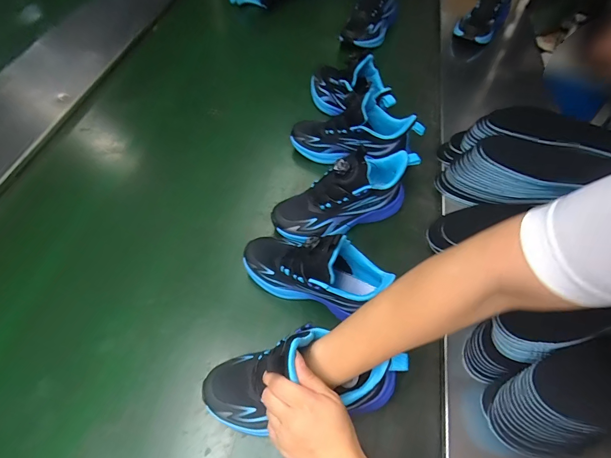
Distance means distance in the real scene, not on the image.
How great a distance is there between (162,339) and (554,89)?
4.260 ft

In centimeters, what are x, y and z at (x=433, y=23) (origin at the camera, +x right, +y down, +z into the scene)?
(37.8, -60.8, 99.8)

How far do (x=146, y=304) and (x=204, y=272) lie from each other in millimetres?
94

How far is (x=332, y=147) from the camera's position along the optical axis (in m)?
0.61

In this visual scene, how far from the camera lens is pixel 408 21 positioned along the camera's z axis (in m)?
1.02

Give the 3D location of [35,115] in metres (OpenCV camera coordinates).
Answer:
(-0.866, -0.364, 1.083)

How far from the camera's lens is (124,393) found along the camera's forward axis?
43.8 cm

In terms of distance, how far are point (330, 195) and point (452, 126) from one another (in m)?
1.37

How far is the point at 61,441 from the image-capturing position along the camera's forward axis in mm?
405

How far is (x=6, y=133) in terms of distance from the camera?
1086mm

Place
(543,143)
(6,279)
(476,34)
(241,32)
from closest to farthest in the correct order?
(543,143)
(6,279)
(476,34)
(241,32)

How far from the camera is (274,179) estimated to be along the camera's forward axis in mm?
648

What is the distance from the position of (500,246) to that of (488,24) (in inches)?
33.94

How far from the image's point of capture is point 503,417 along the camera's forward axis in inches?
14.38

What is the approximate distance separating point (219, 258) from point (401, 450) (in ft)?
1.18

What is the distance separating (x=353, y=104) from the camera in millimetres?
549

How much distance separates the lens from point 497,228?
0.26 m

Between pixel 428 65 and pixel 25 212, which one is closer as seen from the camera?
pixel 25 212

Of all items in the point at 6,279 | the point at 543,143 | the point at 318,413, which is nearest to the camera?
the point at 318,413

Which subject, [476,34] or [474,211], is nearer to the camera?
[474,211]

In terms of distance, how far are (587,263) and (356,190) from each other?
0.32 meters

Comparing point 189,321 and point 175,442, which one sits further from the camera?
point 189,321

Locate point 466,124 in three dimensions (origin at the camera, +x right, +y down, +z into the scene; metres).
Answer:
(0.775, -0.503, 1.624)
